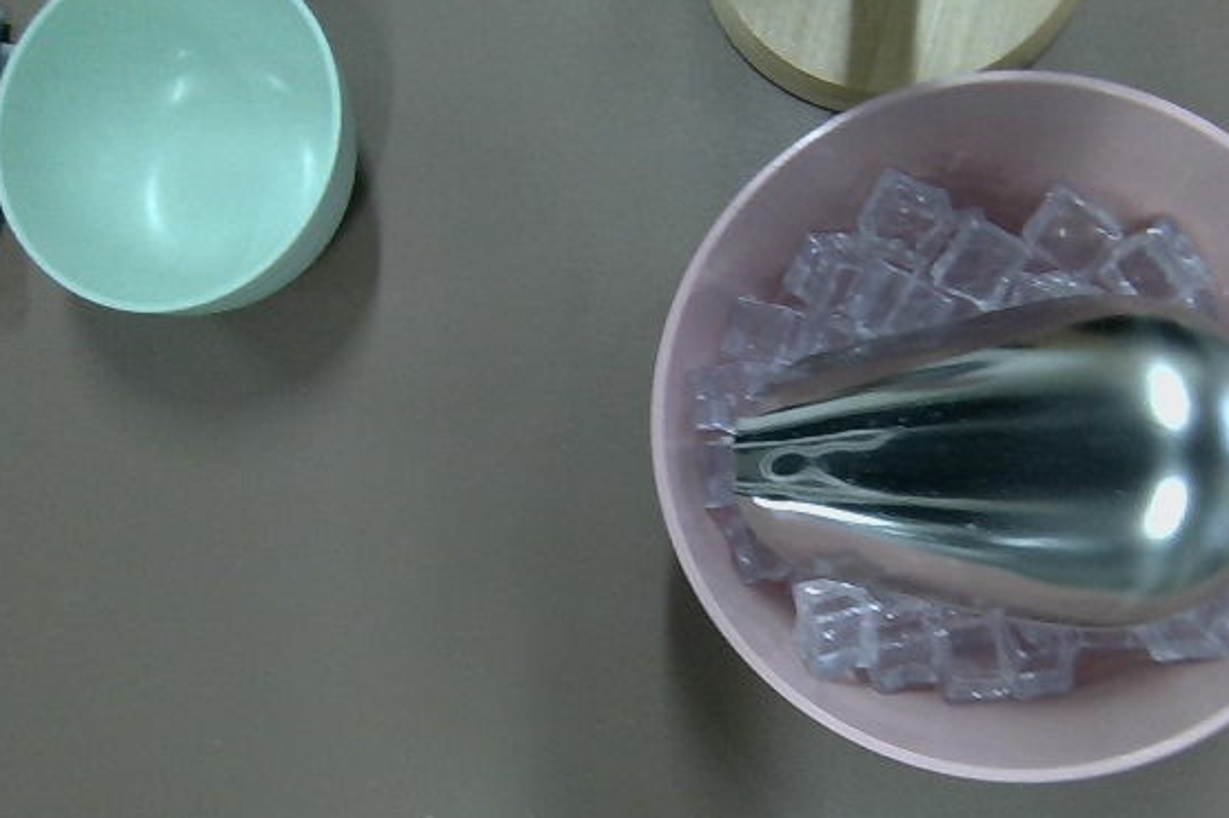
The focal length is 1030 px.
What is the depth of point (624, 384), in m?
0.39
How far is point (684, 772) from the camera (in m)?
0.39
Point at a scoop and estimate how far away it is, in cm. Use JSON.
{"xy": [1090, 459], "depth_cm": 26.8}
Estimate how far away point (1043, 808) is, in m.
0.37
